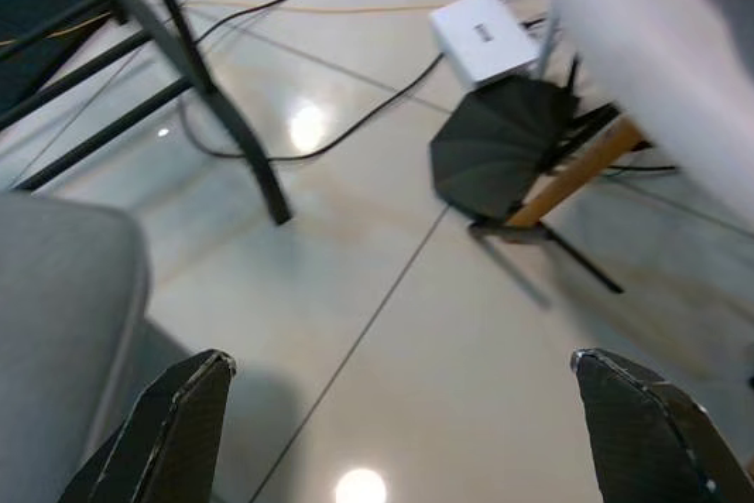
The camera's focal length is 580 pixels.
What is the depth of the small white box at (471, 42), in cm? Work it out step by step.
Actual span: about 10.8 cm
Edges: (444, 54), (517, 23)
Span in the image = sqrt((517 - 444)^2 + (54 - 23)^2) = 79 px
Depth = focal length * actual span / span in the image = 580 * 10.8 / 79 = 79.3 cm
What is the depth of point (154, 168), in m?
0.81
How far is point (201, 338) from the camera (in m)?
0.69
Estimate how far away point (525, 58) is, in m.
0.77
